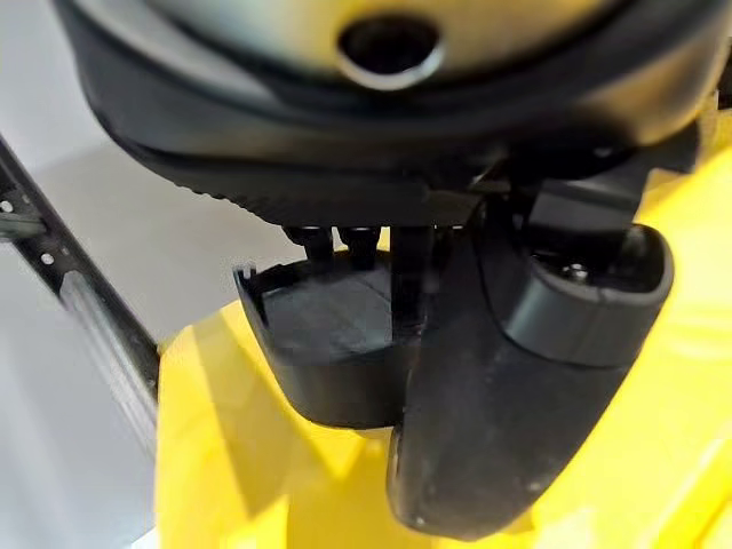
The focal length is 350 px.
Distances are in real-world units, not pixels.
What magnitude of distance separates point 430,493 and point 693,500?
11.4 centimetres

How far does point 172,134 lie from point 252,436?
0.16 m

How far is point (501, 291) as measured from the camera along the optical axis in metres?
0.06

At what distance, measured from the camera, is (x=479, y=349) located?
0.220 ft

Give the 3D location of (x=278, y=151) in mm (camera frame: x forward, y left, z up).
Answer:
(57, 17, 23)

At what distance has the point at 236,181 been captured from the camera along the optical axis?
0.07 meters

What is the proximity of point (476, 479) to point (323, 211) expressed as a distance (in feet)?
0.23

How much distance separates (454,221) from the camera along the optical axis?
0.08 meters

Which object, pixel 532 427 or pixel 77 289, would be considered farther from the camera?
pixel 77 289

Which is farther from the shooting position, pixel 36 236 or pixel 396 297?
pixel 36 236

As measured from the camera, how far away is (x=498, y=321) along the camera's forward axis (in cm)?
6.3

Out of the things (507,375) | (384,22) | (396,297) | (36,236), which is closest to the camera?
(384,22)

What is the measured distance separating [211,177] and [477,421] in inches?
2.80

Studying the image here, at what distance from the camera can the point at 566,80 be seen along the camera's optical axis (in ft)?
0.15

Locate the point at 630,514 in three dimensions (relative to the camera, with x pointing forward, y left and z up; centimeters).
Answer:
(12.3, -8.8, -8.0)

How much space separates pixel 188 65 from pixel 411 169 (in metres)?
0.04

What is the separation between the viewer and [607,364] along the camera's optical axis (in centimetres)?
6.1

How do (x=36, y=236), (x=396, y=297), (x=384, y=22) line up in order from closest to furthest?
(x=384, y=22), (x=396, y=297), (x=36, y=236)

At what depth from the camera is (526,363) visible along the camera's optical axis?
0.06 meters

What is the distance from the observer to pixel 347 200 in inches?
2.87

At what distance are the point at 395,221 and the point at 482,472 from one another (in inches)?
2.37

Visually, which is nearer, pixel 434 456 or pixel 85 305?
pixel 434 456

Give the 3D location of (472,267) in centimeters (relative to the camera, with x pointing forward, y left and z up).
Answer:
(6.7, -1.7, 0.4)
